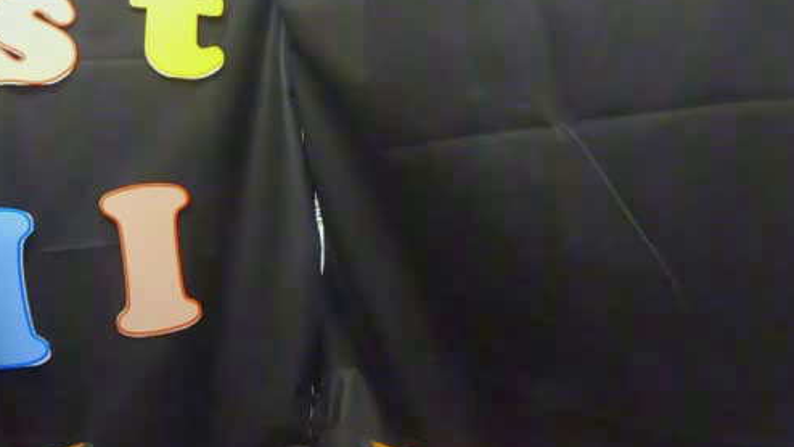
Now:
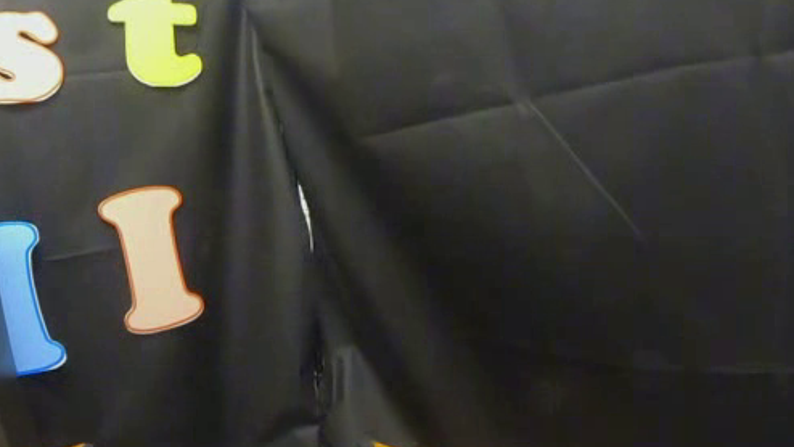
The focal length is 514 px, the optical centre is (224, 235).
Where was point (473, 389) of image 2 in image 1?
[472, 428]
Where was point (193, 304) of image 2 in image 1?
[191, 310]
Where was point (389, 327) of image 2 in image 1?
[393, 352]
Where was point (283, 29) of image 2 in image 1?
[313, 28]
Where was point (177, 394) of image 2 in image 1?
[165, 402]
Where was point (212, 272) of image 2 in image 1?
[215, 278]
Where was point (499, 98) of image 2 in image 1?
[536, 119]
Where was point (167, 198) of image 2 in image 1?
[174, 197]
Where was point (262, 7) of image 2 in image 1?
[293, 3]
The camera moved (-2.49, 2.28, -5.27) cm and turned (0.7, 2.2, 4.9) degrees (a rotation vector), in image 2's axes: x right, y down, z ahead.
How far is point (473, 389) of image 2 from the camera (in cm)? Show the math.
Match in image 1: (472, 428)
Lens distortion: too large to triangulate
Depth ≈ 69.8 cm
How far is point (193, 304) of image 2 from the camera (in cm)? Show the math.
Match in image 1: (191, 310)
Lens distortion: too large to triangulate
Depth ≈ 100.5 cm
